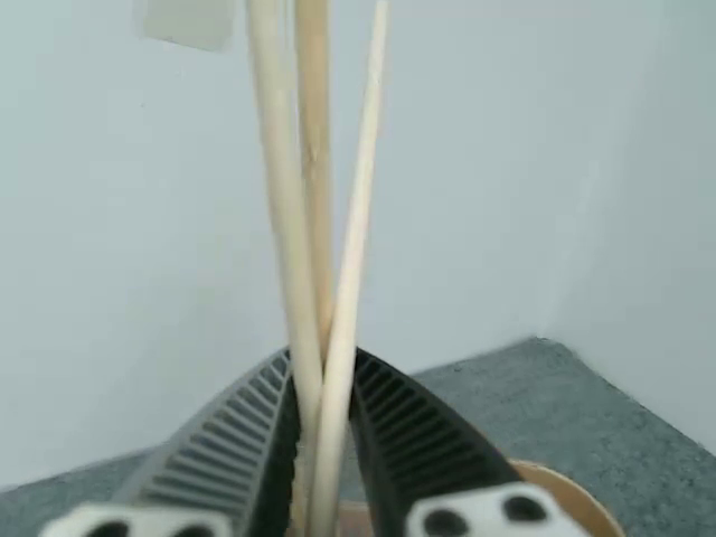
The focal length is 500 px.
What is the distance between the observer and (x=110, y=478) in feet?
1.369

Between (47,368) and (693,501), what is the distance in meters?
0.589

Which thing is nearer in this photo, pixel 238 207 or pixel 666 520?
pixel 238 207

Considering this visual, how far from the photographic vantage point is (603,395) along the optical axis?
63.4 centimetres

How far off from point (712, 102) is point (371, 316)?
428mm

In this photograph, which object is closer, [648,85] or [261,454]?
[261,454]

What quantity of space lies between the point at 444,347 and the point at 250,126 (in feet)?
1.214

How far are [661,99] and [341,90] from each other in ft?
1.320

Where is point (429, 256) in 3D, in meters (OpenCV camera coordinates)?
(0.077, -0.013, 0.529)

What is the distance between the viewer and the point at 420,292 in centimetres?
54.7

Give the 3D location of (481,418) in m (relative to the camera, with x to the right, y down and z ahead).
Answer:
(0.138, 0.164, 0.555)

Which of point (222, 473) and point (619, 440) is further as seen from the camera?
point (619, 440)

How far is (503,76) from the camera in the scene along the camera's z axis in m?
0.481

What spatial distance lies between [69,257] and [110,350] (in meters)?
0.083

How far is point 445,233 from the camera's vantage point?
1.724 feet

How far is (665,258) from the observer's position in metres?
0.594

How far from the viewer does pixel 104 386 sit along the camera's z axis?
0.398 meters

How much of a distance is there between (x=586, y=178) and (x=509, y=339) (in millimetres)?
232

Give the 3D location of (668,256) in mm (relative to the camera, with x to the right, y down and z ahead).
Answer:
(364, -15, 591)

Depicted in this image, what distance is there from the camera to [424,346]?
594 mm

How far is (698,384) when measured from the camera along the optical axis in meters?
0.582

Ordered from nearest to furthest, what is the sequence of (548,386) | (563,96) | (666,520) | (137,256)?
(137,256)
(666,520)
(563,96)
(548,386)

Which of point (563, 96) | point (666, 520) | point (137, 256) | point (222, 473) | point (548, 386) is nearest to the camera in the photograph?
point (222, 473)
